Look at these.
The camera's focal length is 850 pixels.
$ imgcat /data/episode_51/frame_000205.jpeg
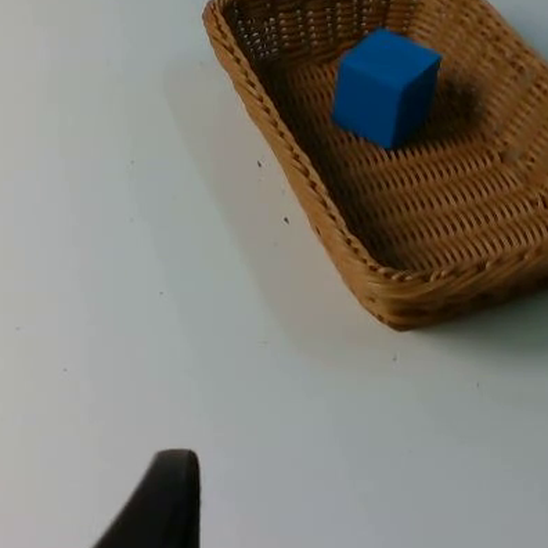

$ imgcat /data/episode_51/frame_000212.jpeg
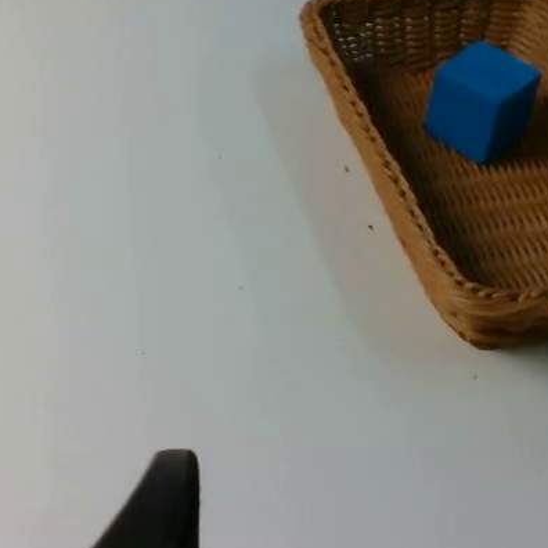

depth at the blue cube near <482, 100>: 0.538 m.
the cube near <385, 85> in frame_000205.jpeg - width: 0.072 m.
